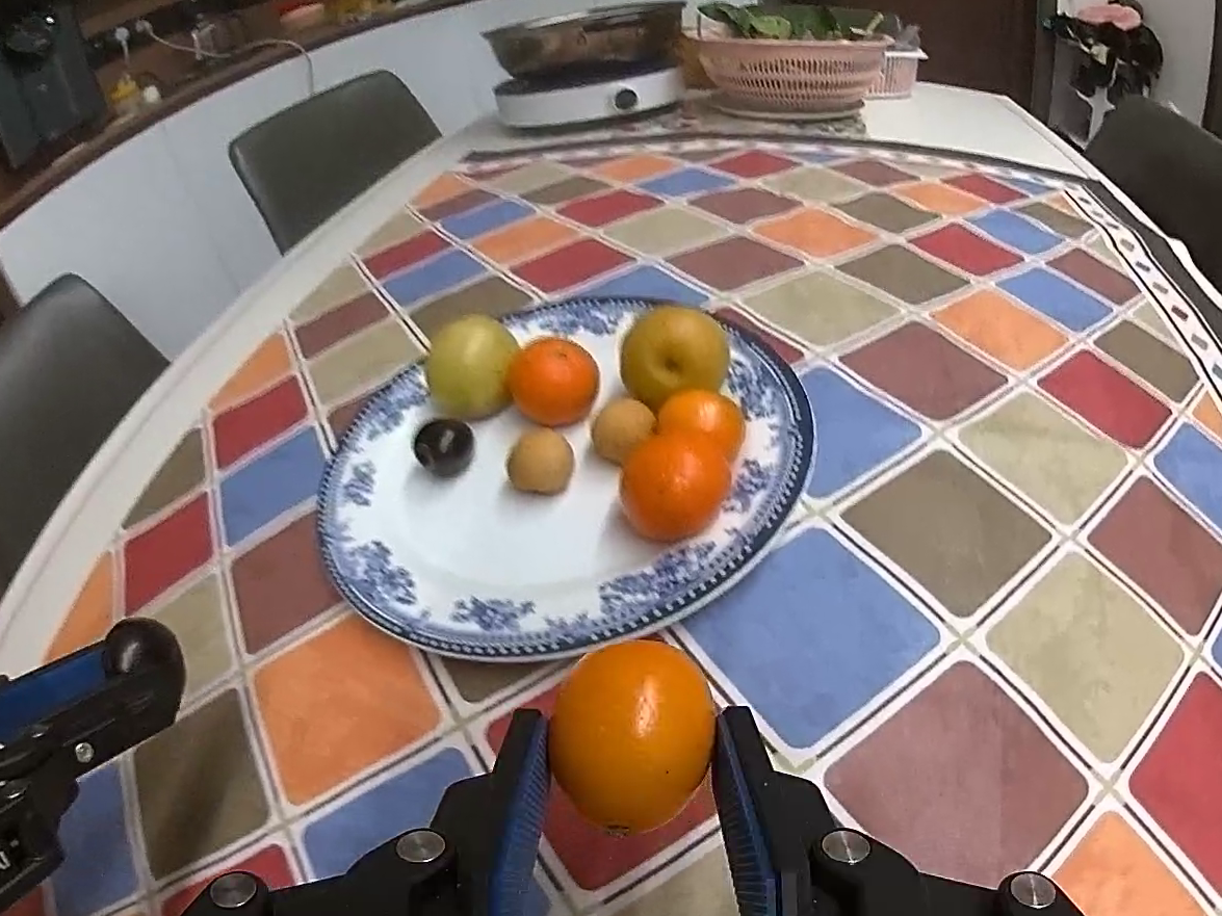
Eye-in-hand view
**How much jaw opening does the small tan fruit @ (543, 460) require, in inches?**
1.0

**Could you estimate how far the dark fruit @ (444, 445) is from the camera, in inches?**
10.4

